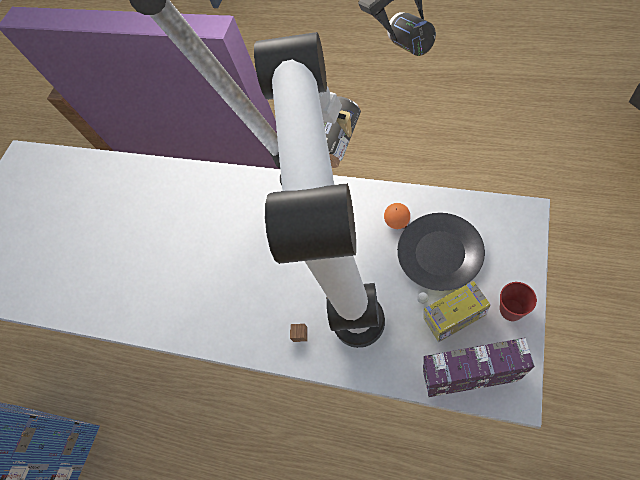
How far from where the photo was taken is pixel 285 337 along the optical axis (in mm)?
1176

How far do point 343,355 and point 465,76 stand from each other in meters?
2.045

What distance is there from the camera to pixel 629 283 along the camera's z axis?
192.2cm

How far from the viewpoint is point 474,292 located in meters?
1.052

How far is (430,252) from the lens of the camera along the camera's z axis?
1.198 meters

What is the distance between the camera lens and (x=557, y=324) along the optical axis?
1907 millimetres

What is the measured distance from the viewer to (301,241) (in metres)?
0.599

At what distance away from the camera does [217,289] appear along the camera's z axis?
4.173 ft

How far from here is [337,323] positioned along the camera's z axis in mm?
1016

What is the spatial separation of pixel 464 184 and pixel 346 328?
1.498m

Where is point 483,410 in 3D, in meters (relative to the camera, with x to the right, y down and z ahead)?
(0.362, 0.377, 1.012)

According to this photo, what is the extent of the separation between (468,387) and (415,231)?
41.6 centimetres

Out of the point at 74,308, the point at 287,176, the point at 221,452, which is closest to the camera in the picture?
the point at 287,176

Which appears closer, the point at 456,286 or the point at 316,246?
the point at 316,246

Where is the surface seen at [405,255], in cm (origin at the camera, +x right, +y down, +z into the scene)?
(22.1, 4.0, 119.7)

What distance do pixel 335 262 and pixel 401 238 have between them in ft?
1.839

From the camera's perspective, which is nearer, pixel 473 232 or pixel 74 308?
pixel 473 232
